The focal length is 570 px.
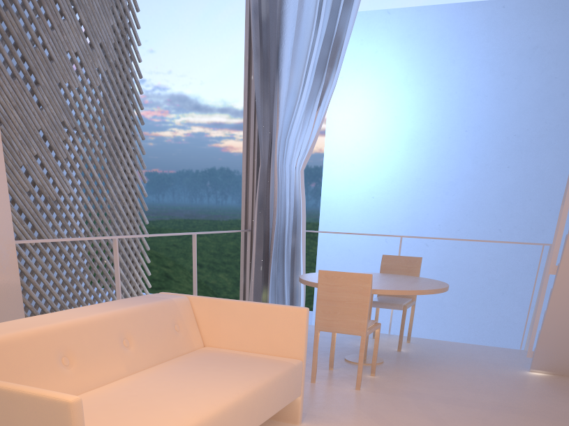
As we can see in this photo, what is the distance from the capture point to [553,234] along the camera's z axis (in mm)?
8457

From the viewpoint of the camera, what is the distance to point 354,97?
376 inches

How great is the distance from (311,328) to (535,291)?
6284mm

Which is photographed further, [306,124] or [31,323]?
[306,124]

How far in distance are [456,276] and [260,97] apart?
654 centimetres

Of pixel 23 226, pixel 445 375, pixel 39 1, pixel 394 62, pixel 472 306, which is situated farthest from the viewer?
pixel 394 62

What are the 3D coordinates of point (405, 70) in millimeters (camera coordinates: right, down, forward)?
(1622, -1742, 9294)

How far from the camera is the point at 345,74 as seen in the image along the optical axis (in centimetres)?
961

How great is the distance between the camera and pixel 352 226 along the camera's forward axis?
9.51 metres

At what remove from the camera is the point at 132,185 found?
5578 mm

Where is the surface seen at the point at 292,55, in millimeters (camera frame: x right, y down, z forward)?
(30, -662, 3188)

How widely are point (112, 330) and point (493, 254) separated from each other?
805 centimetres

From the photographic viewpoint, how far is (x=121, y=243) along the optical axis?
5418 mm

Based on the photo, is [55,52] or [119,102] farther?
[119,102]

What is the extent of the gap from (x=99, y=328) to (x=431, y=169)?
8.16 metres

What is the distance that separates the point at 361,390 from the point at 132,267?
3672mm

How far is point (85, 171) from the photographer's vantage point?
4745 millimetres

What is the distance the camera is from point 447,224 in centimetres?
898

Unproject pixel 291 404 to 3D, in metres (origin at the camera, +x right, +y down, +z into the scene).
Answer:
(0.03, 0.53, 1.66)

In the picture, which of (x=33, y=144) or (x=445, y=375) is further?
(x=33, y=144)

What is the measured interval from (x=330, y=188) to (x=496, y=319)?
10.4 ft

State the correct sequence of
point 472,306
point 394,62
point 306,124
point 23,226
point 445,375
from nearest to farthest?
point 445,375, point 306,124, point 23,226, point 472,306, point 394,62

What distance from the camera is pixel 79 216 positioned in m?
4.62
